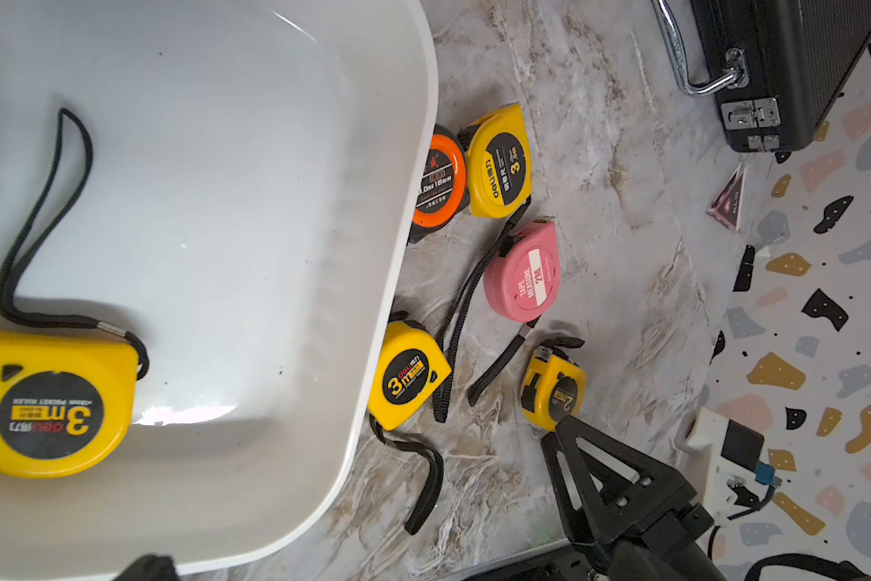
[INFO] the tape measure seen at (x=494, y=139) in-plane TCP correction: Right by 58 millimeters, up by 57 millimeters
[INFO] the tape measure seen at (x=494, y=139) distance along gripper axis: 219 millimeters
